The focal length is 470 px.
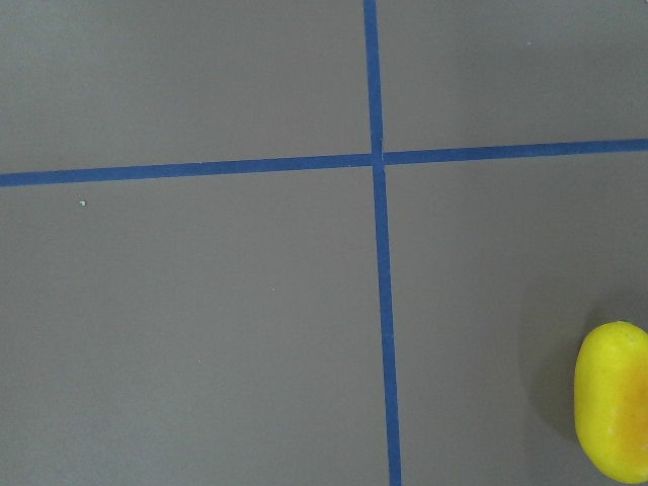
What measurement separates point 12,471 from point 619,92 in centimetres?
56.6

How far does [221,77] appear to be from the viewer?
0.362m

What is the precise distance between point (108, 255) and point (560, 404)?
376mm

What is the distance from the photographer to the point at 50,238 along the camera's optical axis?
1.196 feet

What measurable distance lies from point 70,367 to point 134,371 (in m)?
0.050

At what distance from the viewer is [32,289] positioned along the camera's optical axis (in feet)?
1.200

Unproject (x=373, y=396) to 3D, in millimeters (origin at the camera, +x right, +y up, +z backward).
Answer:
(39, -120, -374)

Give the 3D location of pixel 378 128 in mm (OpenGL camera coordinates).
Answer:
(42, 91, -366)

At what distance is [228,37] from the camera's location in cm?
36.1

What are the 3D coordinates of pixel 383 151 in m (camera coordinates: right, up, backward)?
(0.046, 0.073, -0.367)

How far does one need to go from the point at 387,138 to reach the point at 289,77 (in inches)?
3.52

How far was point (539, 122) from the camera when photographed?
369 millimetres

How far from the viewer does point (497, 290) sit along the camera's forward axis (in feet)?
1.223

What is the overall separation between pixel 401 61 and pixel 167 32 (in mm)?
181

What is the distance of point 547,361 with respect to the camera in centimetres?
37.5

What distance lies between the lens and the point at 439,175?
1.210 feet

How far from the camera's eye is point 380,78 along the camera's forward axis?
1.197 ft
